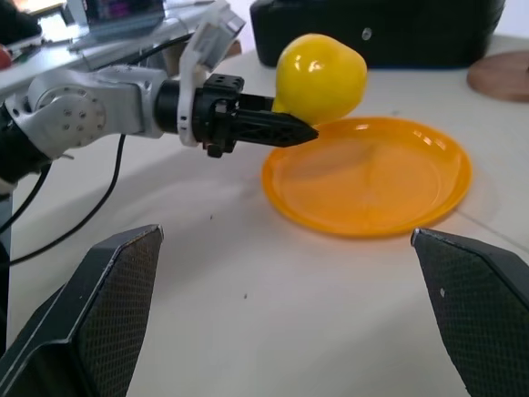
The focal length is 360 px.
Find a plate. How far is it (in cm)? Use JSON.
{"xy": [377, 183], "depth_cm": 34.8}
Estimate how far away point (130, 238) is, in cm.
8.5
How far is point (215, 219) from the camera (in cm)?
36.7
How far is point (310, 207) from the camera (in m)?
0.34
